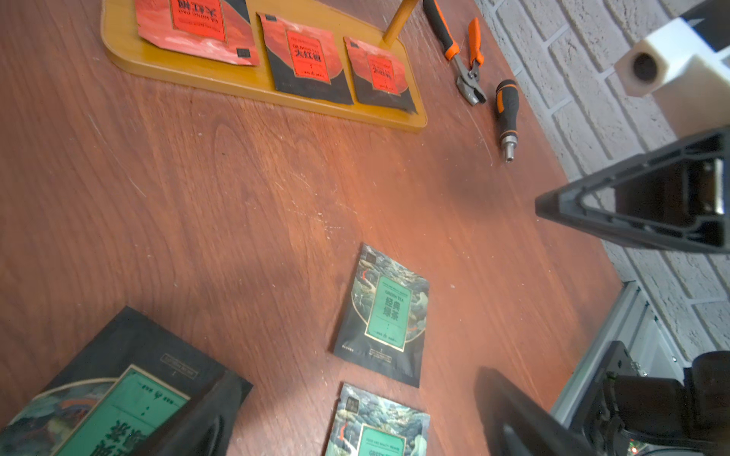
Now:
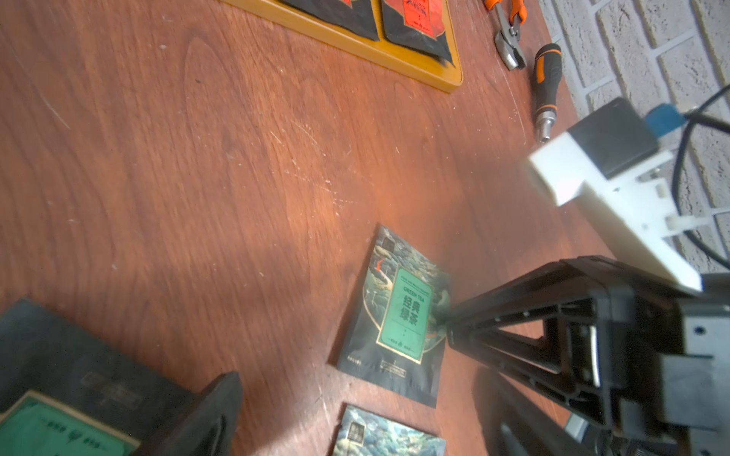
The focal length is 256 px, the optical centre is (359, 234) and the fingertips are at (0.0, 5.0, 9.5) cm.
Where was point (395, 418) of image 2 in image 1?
[385, 396]
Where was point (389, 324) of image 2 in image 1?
[375, 320]
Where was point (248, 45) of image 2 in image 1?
[256, 123]
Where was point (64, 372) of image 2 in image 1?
[150, 353]
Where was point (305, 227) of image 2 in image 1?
[304, 249]
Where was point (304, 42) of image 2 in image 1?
[296, 114]
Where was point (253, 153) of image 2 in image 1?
[263, 199]
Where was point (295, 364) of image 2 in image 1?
[301, 351]
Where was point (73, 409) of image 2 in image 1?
[156, 378]
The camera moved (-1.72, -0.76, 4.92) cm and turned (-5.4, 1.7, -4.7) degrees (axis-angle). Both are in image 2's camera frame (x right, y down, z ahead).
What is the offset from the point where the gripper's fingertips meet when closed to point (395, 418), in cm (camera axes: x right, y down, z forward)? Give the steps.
Same point in image 1: (385, 396)
Lens distortion: small
Without the rotation = (385, 396) rotated by (5.4, -1.7, 4.7) degrees = (365, 365)
Shift in y = 365 - 418 = -53 px
Pixels from centre = 365 - 234 = 131 px
Depth = (focal length · move down - pixels from centre · move ahead) / shift = (256 · (-0.76) - 131 · 4.92) / (-53) = (-194.56 - 644.52) / (-53) = -839.08 / (-53) = 15.8 cm
Right of the camera ≈ 2.2 cm
Down from the camera ≈ 10.6 cm
Offset = (right, down, depth) - fingertips = (2.2, 10.6, 15.8) - (0.0, 5.0, 9.5) = (2.2, 5.6, 6.3) cm
Between the fingers? no
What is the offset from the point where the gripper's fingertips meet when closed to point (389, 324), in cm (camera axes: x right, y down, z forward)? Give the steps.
Same point in image 1: (375, 320)
Lens distortion: small
Without the rotation = (375, 320) rotated by (5.4, -1.7, 4.7) degrees = (361, 295)
Shift in y = 295 - 324 = -29 px
Pixels from centre = 295 - 234 = 61 px
Depth = (focal length · move down - pixels from centre · move ahead) / shift = (256 · (-0.76) - 61 · 4.92) / (-29) = (-194.56 - 300.12) / (-29) = -494.68 / (-29) = 17.1 cm
Right of the camera ≈ 2.0 cm
Down from the camera ≈ 5.6 cm
Offset = (right, down, depth) - fingertips = (2.0, 5.6, 17.1) - (0.0, 5.0, 9.5) = (2.0, 0.6, 7.6) cm
Between the fingers? no
